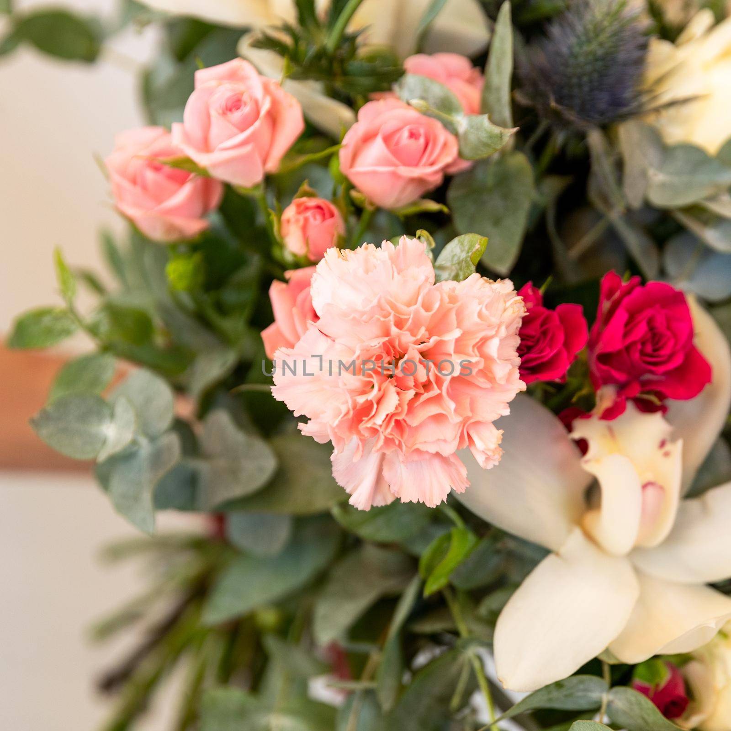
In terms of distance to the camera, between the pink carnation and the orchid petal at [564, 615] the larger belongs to the orchid petal.
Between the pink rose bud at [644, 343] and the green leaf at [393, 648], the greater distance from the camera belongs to the green leaf.
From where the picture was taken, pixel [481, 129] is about 28.9 cm away.
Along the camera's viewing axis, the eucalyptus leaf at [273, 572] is 38.4 cm out.
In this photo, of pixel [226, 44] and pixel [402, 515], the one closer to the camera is pixel [402, 515].
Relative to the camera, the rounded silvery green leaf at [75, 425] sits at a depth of 32.8 cm.
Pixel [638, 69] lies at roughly 32.9 cm from the camera.
